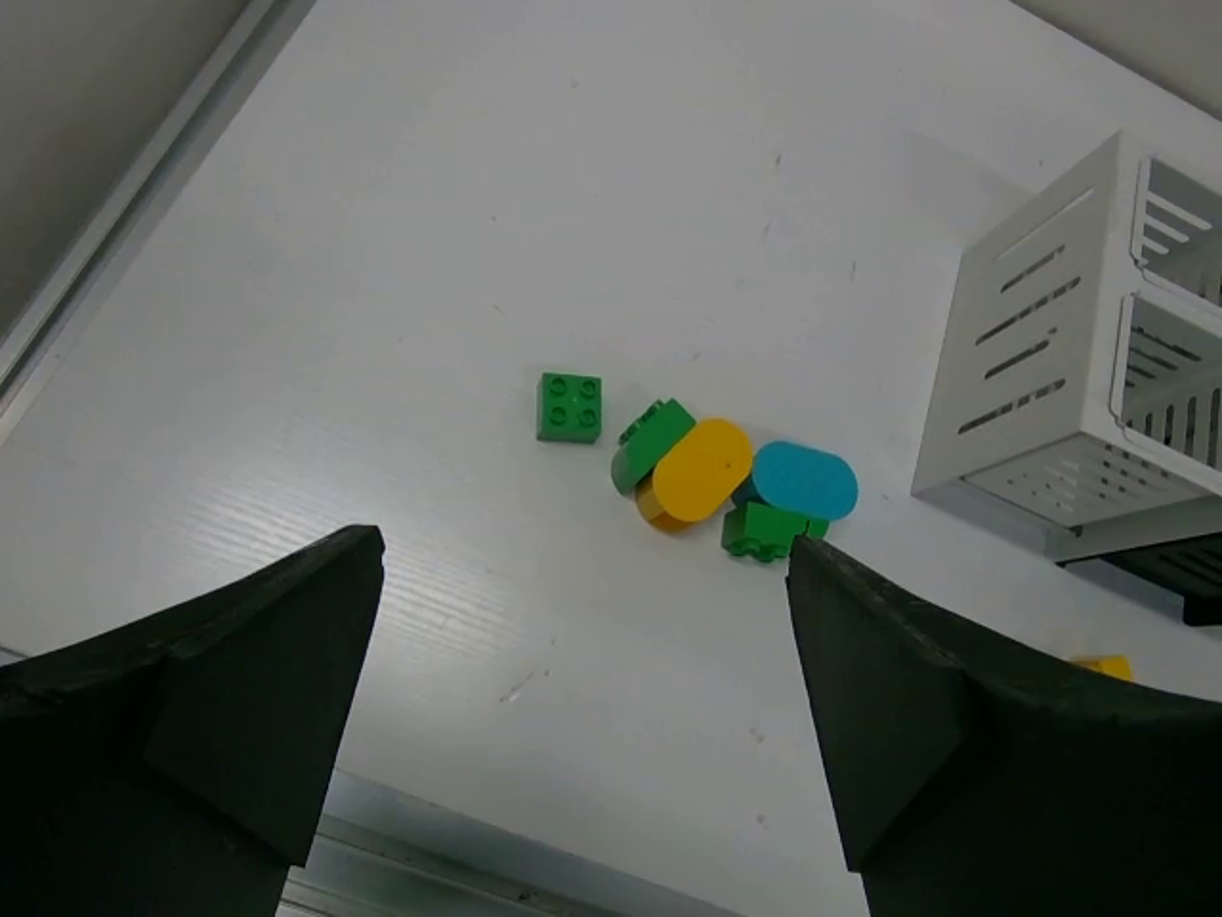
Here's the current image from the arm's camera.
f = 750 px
If this photo were rotated 90 degrees clockwise, would the green brick @ (757,530) be below or above the green lego @ (569,400)? Answer: below
From the camera's perspective, is 'to the right of the green brick @ (757,530)' a wrong description of where the green lego @ (569,400) is? Answer: yes
